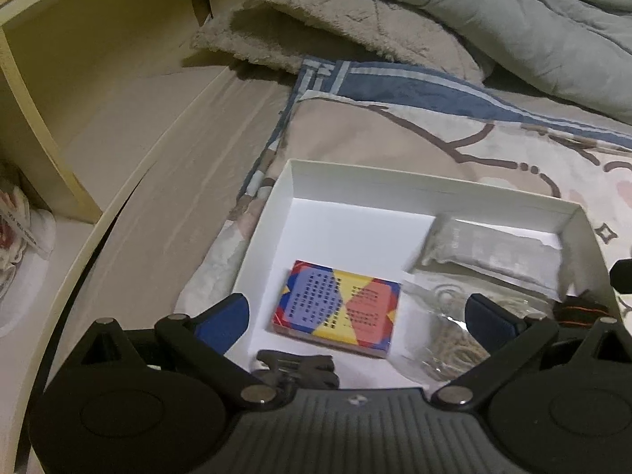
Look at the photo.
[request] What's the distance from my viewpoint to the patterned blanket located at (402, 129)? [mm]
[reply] I'd say 417 millimeters.
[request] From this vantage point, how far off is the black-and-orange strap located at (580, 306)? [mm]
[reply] Its depth is about 214 millimeters.
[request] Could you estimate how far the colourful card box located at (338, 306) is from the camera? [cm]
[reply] The colourful card box located at (338, 306) sits about 24.9 centimeters away.
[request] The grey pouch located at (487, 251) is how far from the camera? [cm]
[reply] That's 28.7 centimeters.
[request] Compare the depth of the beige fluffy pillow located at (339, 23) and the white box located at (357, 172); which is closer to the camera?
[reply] Should be the white box.
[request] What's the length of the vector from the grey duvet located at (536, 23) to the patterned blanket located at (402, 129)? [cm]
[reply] Approximately 36.9 centimeters.
